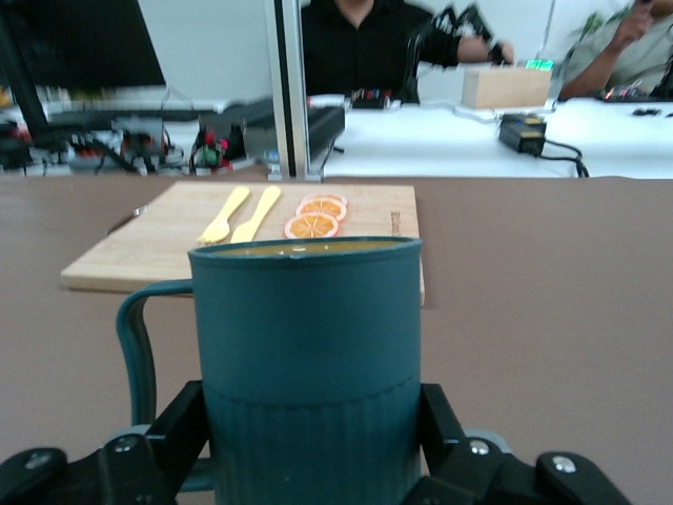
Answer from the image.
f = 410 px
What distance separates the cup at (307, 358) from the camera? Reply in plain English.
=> Estimated at 0.111 meters.
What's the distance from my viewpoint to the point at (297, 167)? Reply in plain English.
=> It's 0.593 meters away.
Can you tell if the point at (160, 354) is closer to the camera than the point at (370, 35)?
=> Yes.
